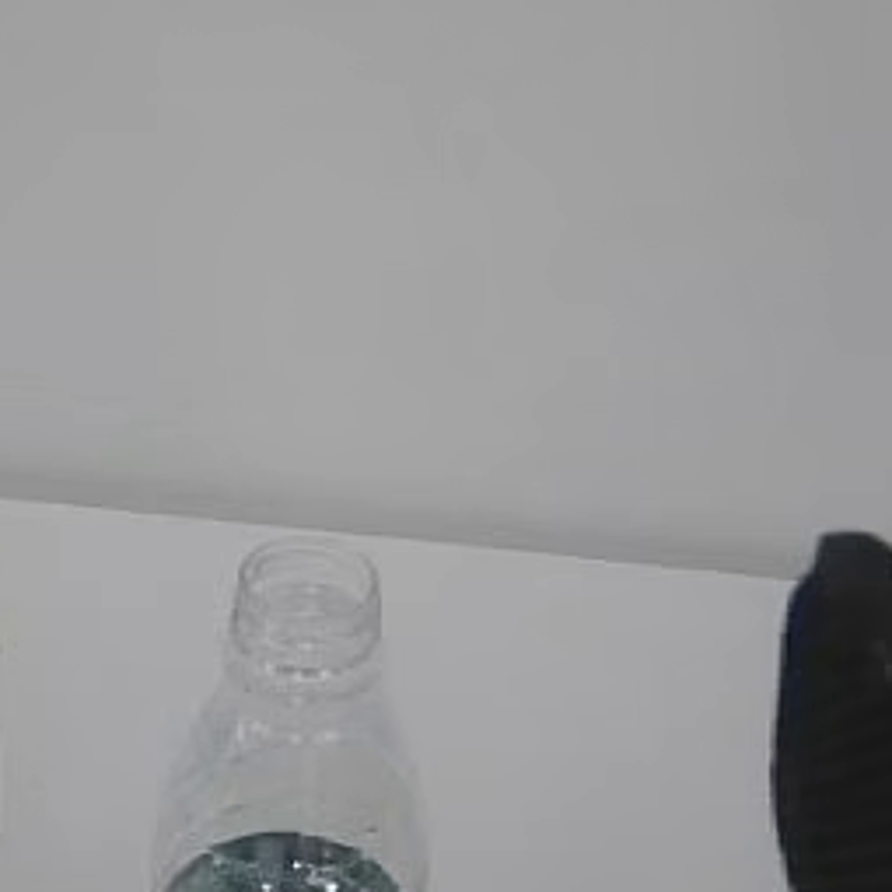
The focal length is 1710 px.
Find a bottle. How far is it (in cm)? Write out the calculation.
Position in the image: (285, 862)
Edges: (158, 834), (424, 852)
Apparent size = sqrt((424 - 158)^2 + (852 - 834)^2) = 267 px
True size ≈ 5.4 cm
Depth = focal length * true size / apparent size = 1710 * 5.4 / 267 = 34.6 cm
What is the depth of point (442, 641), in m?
0.588
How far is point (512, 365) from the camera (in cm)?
62.8
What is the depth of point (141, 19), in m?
0.580
